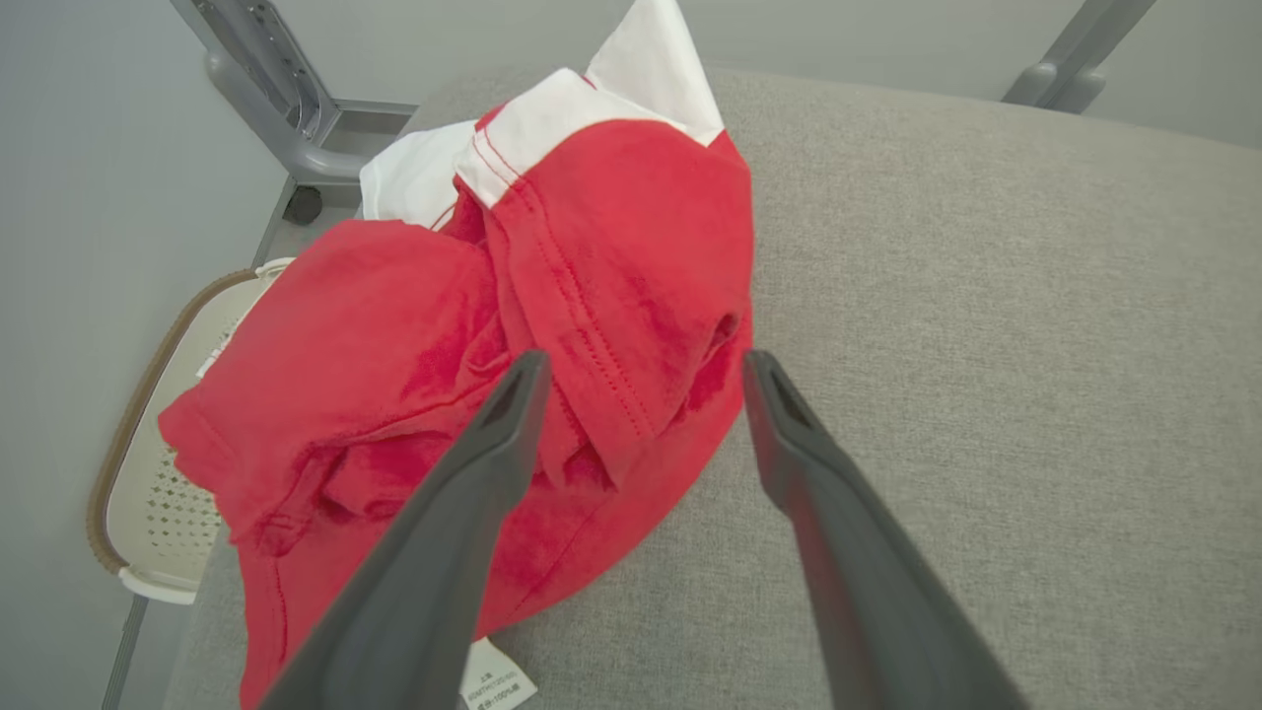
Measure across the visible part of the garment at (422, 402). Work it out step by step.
Real size ≈ 21.6 cm
Opposite edges: (225, 517), (753, 211)
Apparent size = √((753 − 225)² + (517 − 211)²) = 610 px
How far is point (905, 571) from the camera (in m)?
0.059
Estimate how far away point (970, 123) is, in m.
0.312
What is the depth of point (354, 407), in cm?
15.4
